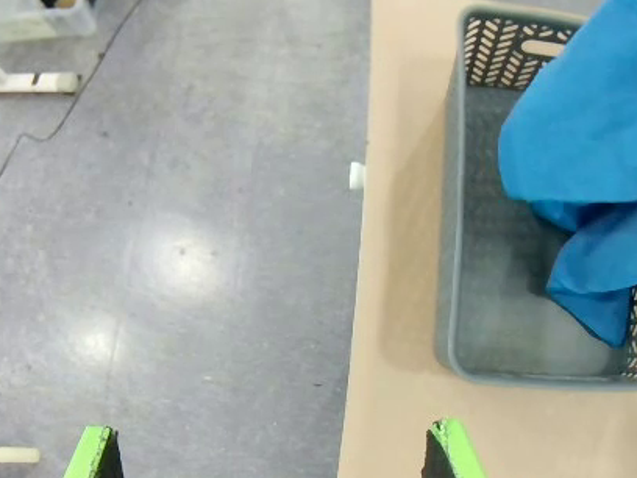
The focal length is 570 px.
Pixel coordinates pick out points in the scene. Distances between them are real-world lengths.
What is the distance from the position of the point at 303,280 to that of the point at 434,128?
0.88 m

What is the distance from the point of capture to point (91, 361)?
136.6 centimetres

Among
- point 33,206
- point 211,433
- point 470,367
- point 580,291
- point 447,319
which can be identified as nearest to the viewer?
point 447,319

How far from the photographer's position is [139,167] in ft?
4.86

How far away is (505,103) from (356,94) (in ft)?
3.23

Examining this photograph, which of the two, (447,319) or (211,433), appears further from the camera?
(211,433)

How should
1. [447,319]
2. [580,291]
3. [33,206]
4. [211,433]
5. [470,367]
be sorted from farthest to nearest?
1. [33,206]
2. [211,433]
3. [470,367]
4. [580,291]
5. [447,319]

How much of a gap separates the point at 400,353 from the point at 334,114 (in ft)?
3.52

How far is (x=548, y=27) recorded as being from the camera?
0.45 metres

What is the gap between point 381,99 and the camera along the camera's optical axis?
55.7 cm

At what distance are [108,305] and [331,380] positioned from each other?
605 millimetres

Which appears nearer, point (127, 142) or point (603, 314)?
point (603, 314)

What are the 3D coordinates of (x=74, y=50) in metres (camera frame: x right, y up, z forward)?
(-0.745, 0.592, 1.583)

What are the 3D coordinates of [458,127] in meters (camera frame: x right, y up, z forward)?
(0.110, 0.087, 0.432)

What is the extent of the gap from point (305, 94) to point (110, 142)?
0.56 metres

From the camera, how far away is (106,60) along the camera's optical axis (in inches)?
61.61

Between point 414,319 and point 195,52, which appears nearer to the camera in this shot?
point 414,319

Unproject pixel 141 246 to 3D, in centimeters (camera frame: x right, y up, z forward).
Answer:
(-46.0, -1.7, 143.1)

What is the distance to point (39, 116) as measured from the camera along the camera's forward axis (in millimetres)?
1536

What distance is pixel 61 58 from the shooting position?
157.9 centimetres

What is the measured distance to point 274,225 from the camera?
1.43 metres

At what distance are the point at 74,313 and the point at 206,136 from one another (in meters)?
0.59

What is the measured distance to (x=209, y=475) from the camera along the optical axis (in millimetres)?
1294
